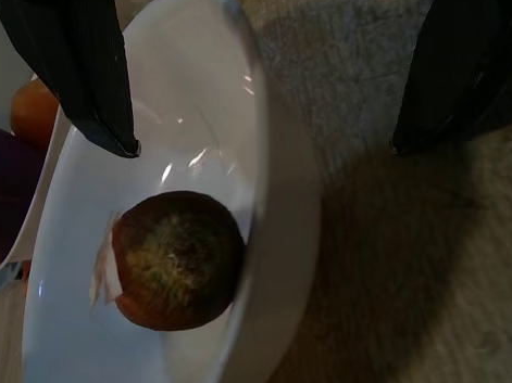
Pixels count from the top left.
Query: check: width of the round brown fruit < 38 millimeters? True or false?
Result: true
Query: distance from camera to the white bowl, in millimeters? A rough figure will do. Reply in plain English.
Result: Looks like 160 millimeters.
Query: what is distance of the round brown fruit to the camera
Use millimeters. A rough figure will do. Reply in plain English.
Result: Looks like 77 millimeters.
